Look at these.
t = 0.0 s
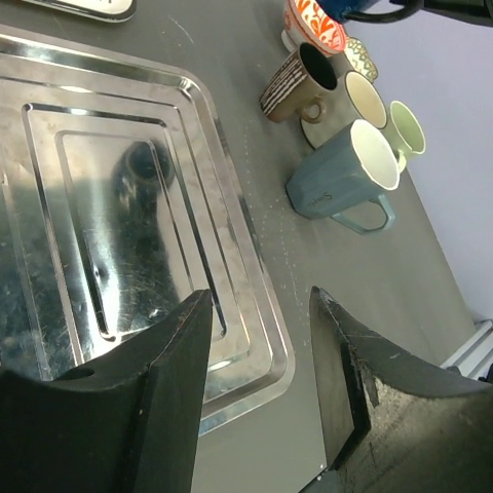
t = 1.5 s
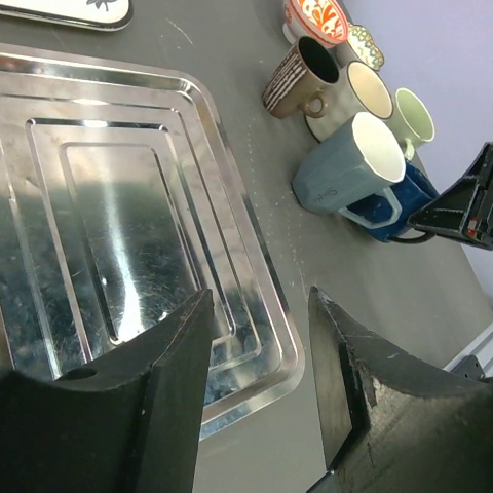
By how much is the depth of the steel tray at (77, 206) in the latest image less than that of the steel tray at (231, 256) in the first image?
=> 74 mm
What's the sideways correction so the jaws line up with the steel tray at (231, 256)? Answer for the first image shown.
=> left: 28 mm
